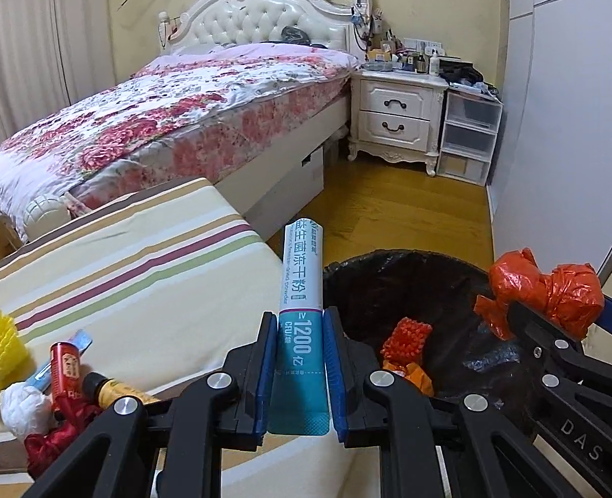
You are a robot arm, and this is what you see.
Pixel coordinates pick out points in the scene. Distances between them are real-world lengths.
Measure pixel (371, 210) to pixel (534, 100), straight line.
Answer: About 2.9 ft apart.
Is pixel (364, 23) more in the foreground than pixel (534, 100)? (Y/N)
Answer: N
Measure the straight-line distance from pixel (485, 72) to pixel (79, 72).
Answer: About 10.8 ft, straight-line.
Is pixel (425, 102) out past 7 ft from the camera? (Y/N)
Answer: N
Is pixel (485, 72) at less than 7.3 ft from the camera? (Y/N)
Answer: Y
What's the depth to pixel (374, 101)?
Answer: Estimated at 5.0 ft.
Using depth, how far is pixel (374, 101) from pixel (364, 23)?
Answer: About 2.0 ft apart.
